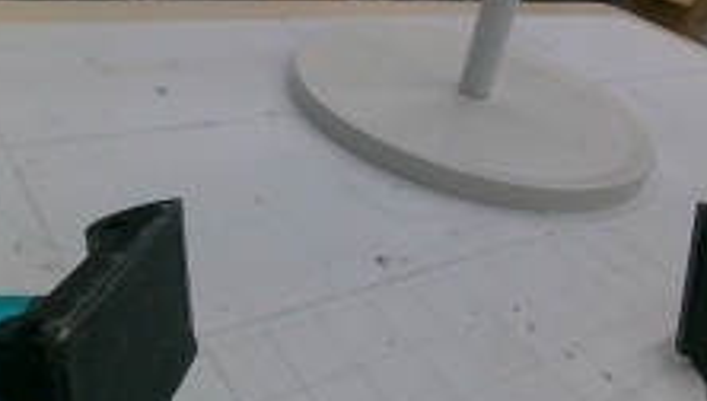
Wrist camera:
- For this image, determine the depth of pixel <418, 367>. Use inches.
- Close to 8.6in.
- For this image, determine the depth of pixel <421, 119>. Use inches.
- Close to 13.8in.
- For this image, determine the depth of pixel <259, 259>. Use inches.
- Close to 9.8in.
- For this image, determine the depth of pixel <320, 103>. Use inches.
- Close to 13.5in.
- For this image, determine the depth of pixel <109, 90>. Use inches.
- Close to 13.3in.
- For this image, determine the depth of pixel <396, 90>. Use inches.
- Close to 14.8in.
